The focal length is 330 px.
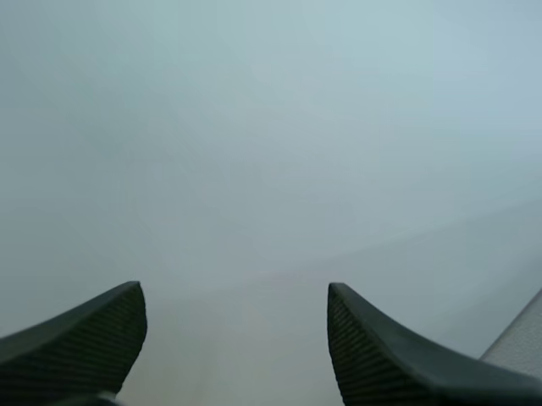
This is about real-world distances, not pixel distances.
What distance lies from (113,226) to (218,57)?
0.21 metres

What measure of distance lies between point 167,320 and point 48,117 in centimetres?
27.5

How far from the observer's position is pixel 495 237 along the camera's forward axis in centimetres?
39.1

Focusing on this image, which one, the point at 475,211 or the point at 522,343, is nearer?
the point at 475,211

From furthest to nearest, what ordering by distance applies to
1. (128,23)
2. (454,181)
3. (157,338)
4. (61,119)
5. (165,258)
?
(157,338) → (165,258) → (454,181) → (61,119) → (128,23)

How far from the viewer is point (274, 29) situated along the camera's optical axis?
278 mm

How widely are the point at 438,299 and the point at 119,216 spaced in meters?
0.41

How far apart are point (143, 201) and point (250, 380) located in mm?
316

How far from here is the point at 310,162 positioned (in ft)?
1.10

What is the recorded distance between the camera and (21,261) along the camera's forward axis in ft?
1.25

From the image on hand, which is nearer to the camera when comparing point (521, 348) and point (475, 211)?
point (475, 211)

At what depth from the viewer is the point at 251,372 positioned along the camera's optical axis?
0.48 m

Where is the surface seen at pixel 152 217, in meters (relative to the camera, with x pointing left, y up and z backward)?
(0.132, -0.013, -0.359)

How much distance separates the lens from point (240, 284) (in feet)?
1.33

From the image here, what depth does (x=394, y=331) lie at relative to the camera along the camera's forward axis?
0.256ft

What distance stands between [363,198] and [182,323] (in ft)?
0.93

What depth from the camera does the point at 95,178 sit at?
335 mm

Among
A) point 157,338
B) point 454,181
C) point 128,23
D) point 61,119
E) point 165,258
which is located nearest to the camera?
point 128,23

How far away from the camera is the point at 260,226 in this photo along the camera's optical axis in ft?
1.21

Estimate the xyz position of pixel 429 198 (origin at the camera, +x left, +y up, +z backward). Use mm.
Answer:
(-173, 9, -362)

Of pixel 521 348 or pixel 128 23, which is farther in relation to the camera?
pixel 521 348

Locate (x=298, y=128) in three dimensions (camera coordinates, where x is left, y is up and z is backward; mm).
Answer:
(-25, 75, -319)

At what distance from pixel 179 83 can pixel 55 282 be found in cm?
28.9
